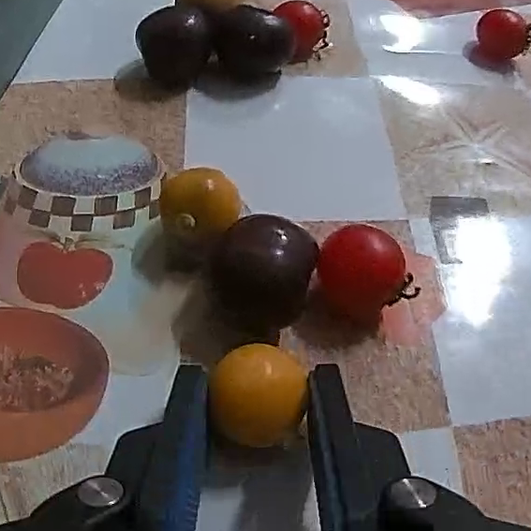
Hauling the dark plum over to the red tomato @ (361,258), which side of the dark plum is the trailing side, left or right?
Left
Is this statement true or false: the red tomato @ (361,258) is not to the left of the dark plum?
True
